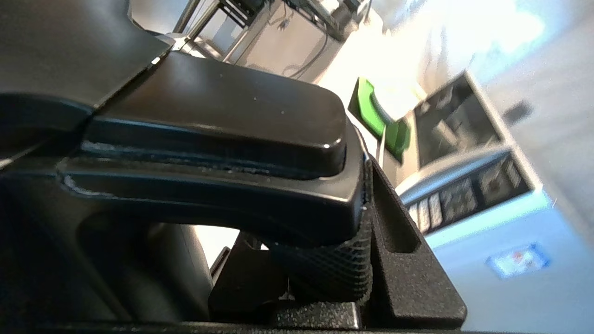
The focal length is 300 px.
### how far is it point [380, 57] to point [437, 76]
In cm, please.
~27.0 centimetres

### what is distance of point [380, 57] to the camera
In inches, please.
~51.2 inches

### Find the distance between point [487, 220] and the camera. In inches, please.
~15.6 inches

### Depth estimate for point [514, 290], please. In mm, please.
~453 millimetres

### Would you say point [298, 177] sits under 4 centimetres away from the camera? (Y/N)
N

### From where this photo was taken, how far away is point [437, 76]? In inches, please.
~52.0 inches

